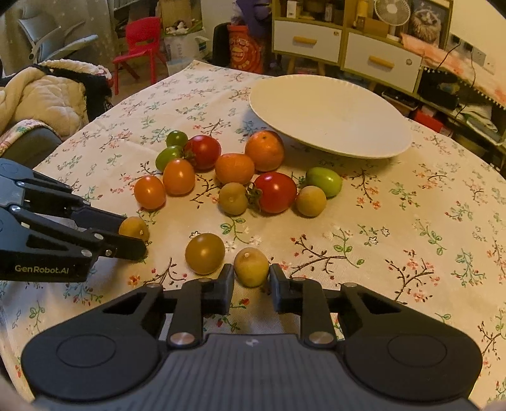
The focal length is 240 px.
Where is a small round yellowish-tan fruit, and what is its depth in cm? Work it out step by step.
Location: (251, 266)
Edges: (245, 247), (258, 286)
Span in pixels = sqrt((258 - 245)**2 + (286 - 247)**2) = 41 px
Physical span ~ 2.6 cm
Distance from the camera = focal length * physical span / span in pixels = 240 * 2.6 / 41 = 15.2 cm
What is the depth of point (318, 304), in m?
0.076
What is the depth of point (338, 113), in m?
0.305
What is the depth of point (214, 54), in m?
1.207
